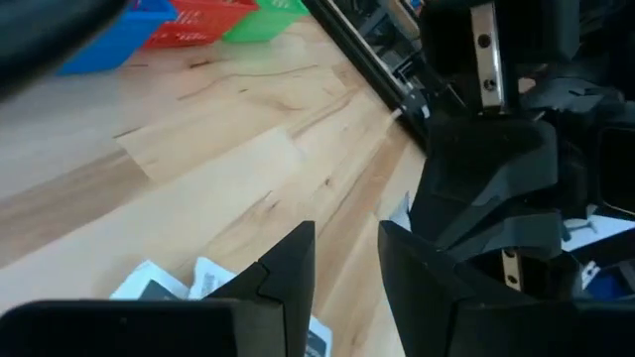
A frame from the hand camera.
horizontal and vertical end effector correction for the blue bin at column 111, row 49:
Left by 13.2 cm, up by 6.5 cm.
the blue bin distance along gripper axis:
10.4 cm.
